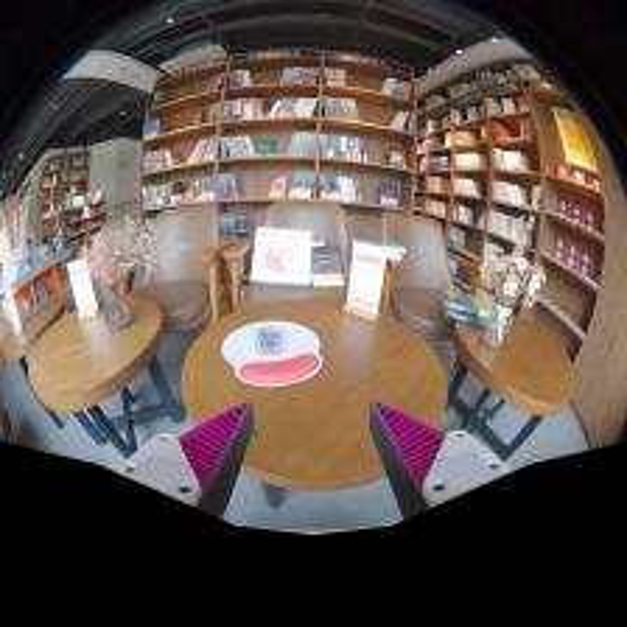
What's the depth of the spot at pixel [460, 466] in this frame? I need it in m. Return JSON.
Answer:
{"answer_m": 0.07}
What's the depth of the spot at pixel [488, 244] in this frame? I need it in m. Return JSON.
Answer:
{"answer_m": 2.13}
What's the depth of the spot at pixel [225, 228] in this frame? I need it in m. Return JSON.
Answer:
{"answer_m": 2.07}
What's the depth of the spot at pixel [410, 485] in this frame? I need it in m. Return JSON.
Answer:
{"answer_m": 0.07}
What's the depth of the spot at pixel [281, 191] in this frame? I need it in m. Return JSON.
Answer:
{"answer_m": 2.14}
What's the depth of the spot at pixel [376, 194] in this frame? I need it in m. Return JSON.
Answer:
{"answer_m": 2.20}
